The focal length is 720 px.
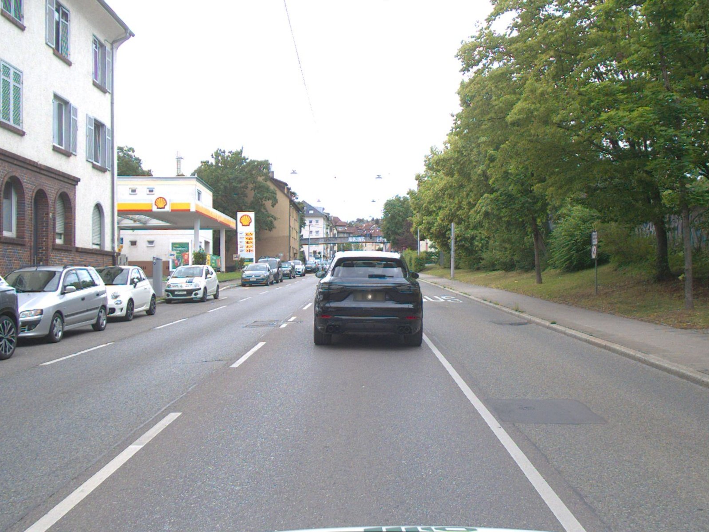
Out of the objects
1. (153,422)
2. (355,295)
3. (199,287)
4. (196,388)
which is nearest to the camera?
(153,422)

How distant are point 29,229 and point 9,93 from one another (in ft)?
12.8

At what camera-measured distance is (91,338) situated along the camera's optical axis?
1555 cm

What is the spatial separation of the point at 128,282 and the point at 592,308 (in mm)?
13109

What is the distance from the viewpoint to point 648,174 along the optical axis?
18.7 meters

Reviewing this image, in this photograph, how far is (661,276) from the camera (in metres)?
22.8

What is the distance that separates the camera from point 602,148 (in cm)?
2318

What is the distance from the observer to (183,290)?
94.3 ft

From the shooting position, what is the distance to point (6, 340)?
12.2 meters

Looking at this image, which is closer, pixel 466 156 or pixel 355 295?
pixel 355 295

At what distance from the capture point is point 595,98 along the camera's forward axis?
691 inches

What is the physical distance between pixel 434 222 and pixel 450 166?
15.1 m

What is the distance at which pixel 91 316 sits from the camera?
1648cm

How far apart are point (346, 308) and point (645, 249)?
19020 millimetres

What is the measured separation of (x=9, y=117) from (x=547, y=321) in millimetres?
16377

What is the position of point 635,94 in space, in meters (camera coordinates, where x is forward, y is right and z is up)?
(20.35, 8.11, 4.71)

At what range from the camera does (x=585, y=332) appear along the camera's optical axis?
47.2ft

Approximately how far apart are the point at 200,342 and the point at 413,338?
13.9ft

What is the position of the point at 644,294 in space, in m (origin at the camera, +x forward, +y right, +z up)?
(20.75, 8.54, -0.79)

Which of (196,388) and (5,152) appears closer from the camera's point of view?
(196,388)

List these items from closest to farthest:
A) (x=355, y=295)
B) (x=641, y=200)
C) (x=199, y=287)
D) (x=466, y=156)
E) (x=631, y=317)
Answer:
(x=355, y=295) → (x=631, y=317) → (x=641, y=200) → (x=199, y=287) → (x=466, y=156)

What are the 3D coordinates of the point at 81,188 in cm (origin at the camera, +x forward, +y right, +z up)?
(2676, -1006, 273)

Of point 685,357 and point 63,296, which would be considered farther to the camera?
point 63,296
